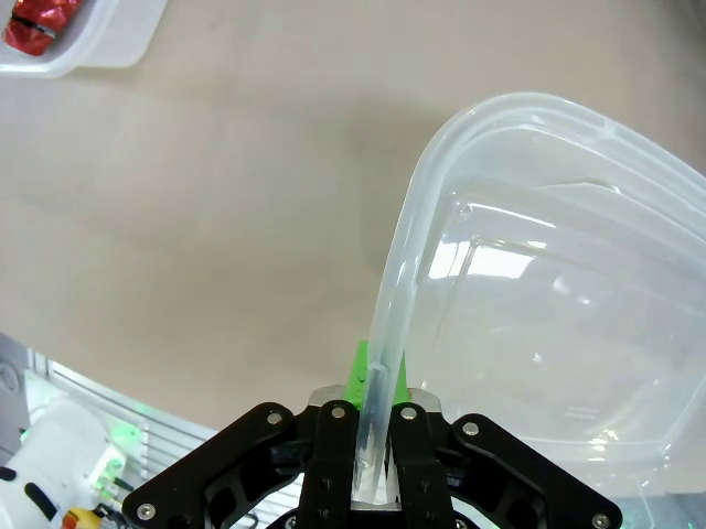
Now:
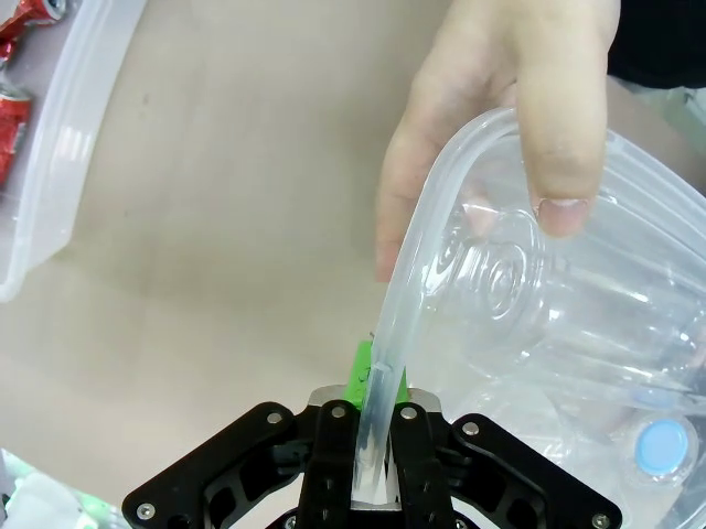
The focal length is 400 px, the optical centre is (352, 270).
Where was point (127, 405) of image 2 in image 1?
[182, 249]
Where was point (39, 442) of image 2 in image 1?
[65, 323]
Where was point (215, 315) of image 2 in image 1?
[303, 123]
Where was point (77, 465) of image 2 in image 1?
[109, 348]
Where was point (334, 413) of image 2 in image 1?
on the gripper
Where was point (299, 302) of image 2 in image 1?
[399, 107]
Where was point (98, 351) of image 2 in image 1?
[156, 181]
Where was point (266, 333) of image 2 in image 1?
[360, 142]
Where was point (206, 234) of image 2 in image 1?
[299, 37]
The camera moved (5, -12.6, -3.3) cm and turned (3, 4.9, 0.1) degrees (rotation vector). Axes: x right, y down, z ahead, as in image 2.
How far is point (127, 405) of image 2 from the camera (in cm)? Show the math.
Same point in image 1: (182, 249)
Lens distortion: too large to triangulate
Depth by eye ≈ 31.6 cm
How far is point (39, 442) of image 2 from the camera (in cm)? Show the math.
Same point in image 1: (65, 323)
Lens distortion: too large to triangulate
Depth by eye ≈ 32.0 cm
